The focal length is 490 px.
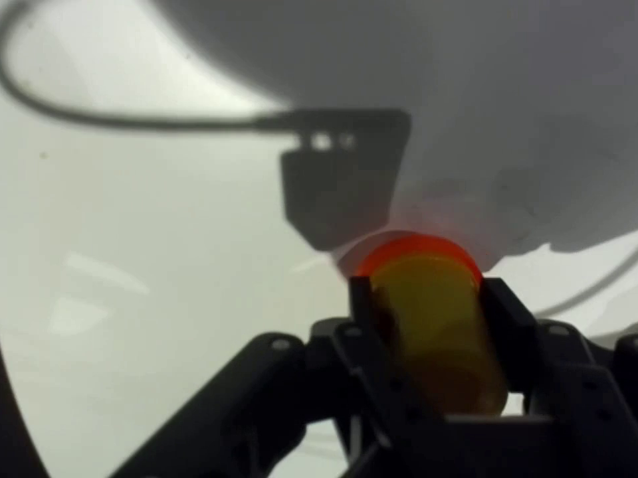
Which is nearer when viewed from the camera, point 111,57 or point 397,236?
point 111,57

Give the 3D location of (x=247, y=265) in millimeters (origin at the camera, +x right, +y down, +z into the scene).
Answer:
(-29, 11, 202)

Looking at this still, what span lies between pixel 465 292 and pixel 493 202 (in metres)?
0.047

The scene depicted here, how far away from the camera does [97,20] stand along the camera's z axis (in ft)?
0.514

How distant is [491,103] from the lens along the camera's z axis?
6.51 inches

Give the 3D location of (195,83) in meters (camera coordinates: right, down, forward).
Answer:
(-0.041, -0.052, 0.165)

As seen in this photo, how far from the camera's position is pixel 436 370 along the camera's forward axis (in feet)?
0.442

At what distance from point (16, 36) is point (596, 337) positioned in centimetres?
25.3

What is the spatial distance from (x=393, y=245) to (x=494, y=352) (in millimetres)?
53

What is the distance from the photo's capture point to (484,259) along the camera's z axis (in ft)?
0.646

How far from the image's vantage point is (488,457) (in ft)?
0.277

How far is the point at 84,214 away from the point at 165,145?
1.79 inches

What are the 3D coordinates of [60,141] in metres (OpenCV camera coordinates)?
(-0.091, -0.035, 0.177)

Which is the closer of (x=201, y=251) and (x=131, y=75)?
(x=131, y=75)

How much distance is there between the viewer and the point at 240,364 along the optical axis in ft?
0.365

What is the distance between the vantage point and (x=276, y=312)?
8.43 inches

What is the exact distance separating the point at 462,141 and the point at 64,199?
149 mm

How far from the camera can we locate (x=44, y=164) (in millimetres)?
182

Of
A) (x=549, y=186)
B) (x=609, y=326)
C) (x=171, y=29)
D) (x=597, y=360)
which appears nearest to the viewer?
(x=597, y=360)

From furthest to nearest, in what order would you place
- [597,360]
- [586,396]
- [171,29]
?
[171,29] > [597,360] > [586,396]

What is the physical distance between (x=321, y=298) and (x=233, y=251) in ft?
0.139

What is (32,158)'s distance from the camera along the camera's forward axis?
18.0 cm
